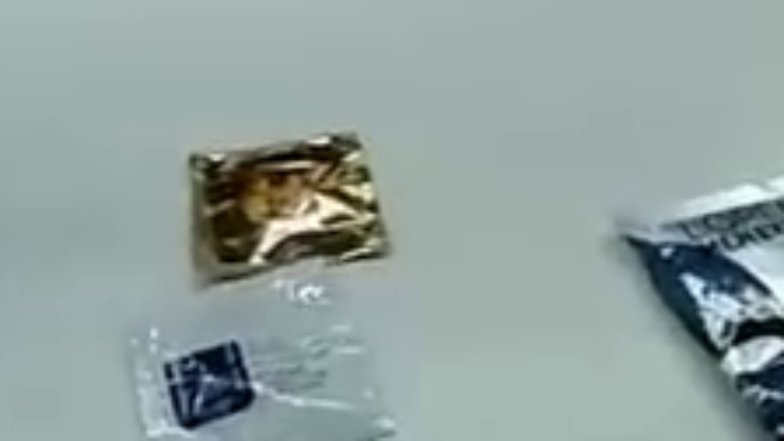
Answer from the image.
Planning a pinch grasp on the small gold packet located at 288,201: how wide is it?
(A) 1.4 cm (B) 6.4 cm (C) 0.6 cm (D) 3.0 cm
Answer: (B) 6.4 cm
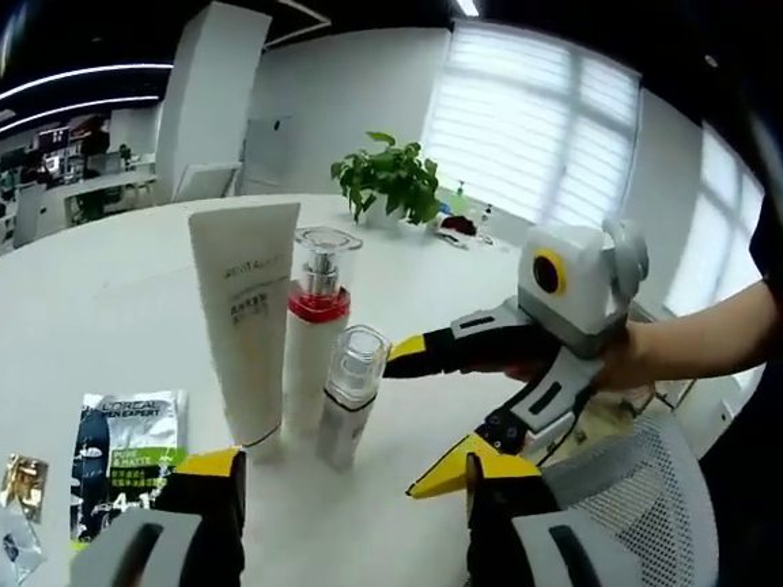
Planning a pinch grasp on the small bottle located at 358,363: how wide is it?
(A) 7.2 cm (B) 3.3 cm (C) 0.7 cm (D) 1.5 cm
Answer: (B) 3.3 cm
